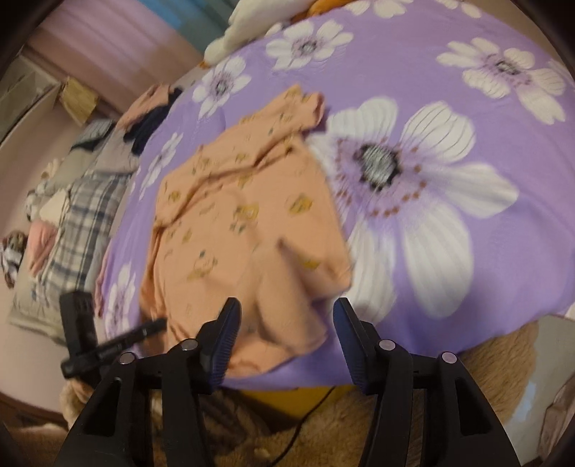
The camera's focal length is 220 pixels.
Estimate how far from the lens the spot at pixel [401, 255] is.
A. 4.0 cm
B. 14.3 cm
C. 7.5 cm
B.

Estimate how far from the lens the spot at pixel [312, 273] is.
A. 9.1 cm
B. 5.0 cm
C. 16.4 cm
C.

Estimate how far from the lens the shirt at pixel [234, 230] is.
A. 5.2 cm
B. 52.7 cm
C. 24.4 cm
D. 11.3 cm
C.

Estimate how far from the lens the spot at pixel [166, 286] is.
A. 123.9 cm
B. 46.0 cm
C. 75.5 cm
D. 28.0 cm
D.

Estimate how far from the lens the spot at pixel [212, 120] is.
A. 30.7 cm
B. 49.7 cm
B.

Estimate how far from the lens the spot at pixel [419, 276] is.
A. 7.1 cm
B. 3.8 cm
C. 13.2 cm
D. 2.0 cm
C.

